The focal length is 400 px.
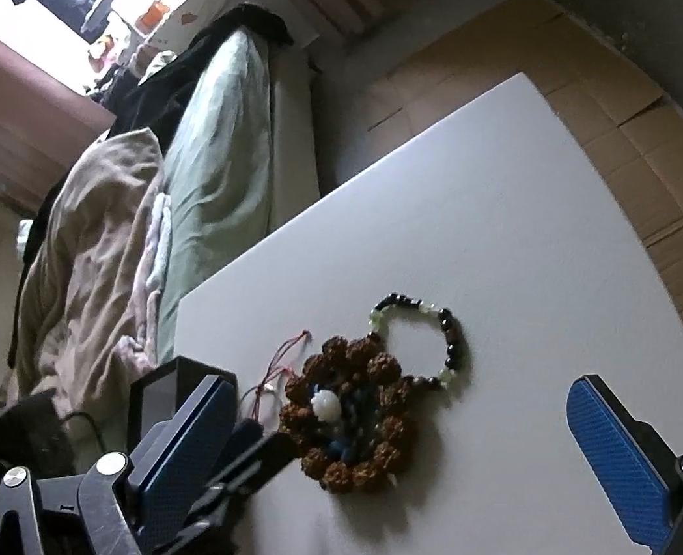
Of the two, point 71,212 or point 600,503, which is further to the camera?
point 71,212

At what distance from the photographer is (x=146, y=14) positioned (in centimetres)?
145.8

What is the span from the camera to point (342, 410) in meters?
0.222

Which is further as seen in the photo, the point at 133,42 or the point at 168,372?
the point at 133,42

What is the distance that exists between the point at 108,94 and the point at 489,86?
1.688 m

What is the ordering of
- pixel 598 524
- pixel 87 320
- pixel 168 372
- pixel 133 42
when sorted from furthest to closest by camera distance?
pixel 133 42 > pixel 87 320 > pixel 168 372 > pixel 598 524

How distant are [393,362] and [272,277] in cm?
16.7

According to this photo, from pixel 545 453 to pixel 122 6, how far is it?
2132 millimetres

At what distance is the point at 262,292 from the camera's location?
35.1 centimetres

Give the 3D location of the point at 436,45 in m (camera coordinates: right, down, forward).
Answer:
(0.274, -0.718, 1.069)

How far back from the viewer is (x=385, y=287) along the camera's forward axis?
25.9cm

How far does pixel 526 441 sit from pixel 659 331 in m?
0.081

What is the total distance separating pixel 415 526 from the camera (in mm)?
183

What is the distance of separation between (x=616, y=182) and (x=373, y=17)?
1152 millimetres

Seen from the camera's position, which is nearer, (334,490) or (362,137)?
(334,490)

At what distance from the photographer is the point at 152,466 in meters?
0.072

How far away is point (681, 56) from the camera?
40.6 centimetres

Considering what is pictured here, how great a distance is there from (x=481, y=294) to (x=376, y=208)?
0.378 ft

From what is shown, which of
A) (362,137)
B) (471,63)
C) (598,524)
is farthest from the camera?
(362,137)

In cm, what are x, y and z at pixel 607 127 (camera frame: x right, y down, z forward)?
(50.6, -29.3, 61.2)

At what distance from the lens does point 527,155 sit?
219 mm

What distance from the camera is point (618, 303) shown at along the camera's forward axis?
155mm

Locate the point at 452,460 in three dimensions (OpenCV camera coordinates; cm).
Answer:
(5.4, 9.5, 18.6)
